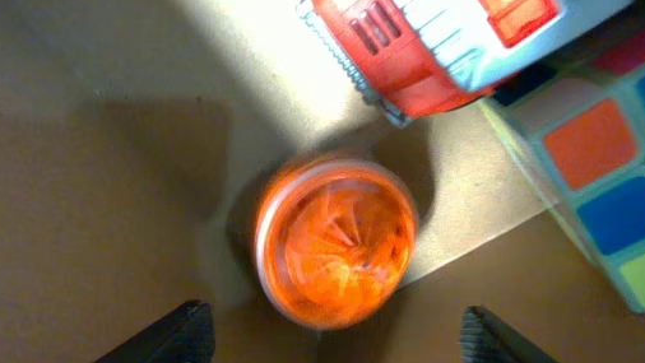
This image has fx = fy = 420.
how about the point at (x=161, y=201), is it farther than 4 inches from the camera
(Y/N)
Y.
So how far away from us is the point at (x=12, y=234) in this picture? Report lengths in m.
About 0.098 metres.
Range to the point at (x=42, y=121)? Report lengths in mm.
Roughly 124 millimetres.
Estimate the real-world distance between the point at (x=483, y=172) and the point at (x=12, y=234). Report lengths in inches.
5.5 inches
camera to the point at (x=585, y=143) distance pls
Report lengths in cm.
8.1 centimetres, roughly.
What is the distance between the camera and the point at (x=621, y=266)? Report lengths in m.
I'd say 0.091 metres.
